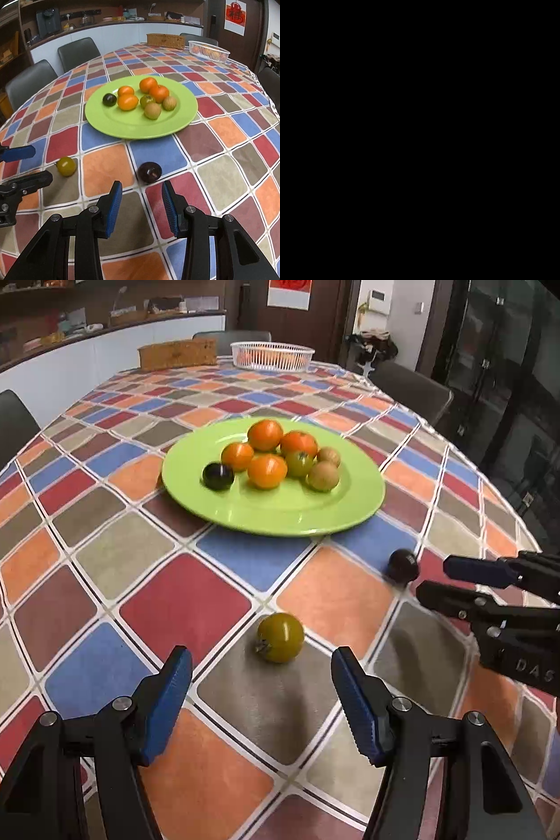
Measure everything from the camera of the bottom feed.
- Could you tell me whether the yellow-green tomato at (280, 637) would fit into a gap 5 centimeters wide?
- Yes.
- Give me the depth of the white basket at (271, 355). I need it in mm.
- 591 millimeters.
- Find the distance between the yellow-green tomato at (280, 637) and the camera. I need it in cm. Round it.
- 14 centimeters.
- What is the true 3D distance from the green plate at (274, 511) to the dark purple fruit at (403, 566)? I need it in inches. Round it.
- 4 inches.
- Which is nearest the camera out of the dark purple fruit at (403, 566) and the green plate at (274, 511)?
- The dark purple fruit.
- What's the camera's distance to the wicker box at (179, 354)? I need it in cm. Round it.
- 61 centimeters.
